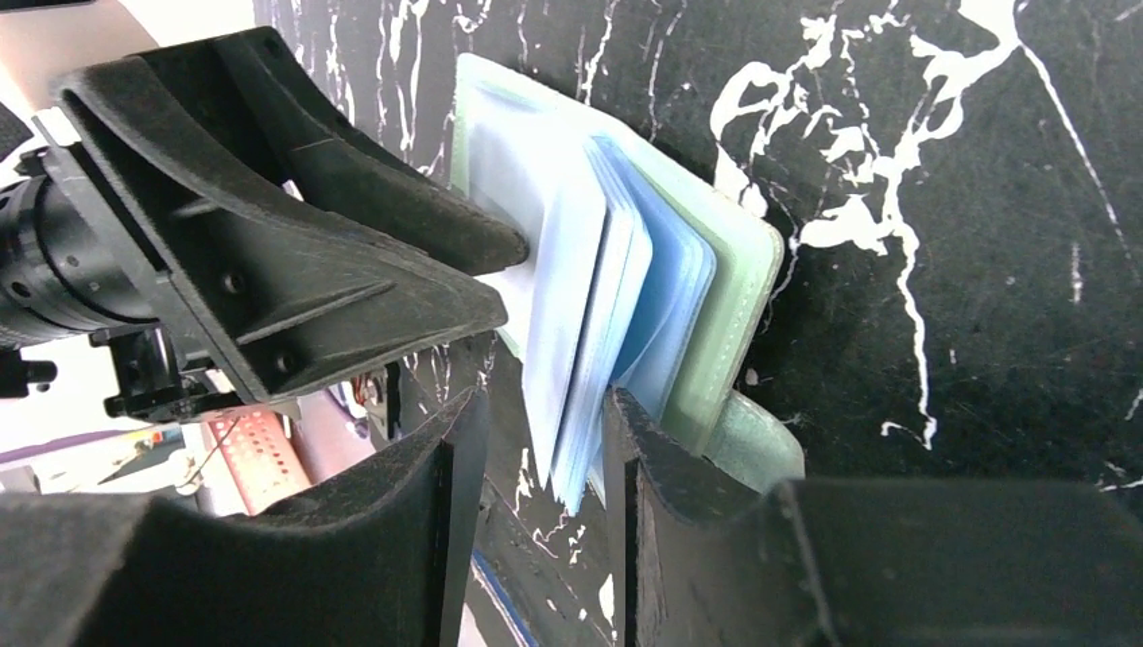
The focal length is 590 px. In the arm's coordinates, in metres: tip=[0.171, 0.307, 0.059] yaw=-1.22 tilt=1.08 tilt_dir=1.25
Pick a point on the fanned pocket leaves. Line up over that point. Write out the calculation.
Fanned pocket leaves: pixel (605, 337)
Going straight down, the gripper lands at: (577, 388)
Error right in the picture ≈ 0.010 m
Error up in the picture ≈ 0.016 m
Picture right, in the arm's axes = (cos(yaw), sin(yaw)) = (cos(-1.22), sin(-1.22)) = (0.344, -0.939)
Picture up, in the arm's axes = (-sin(yaw), cos(yaw)) = (0.939, 0.344)
Move = error right × picture right + error up × picture up = 0.010 × (0.344, -0.939) + 0.016 × (0.939, 0.344) = (0.018, -0.004) m
New position = tip + move = (0.171, 0.307) + (0.018, -0.004) = (0.189, 0.303) m
Length of the move = √(0.018² + (-0.004)²) = 0.018 m
Lined up before the move (within 0.02 m)? 0.018 < 0.02, so yes
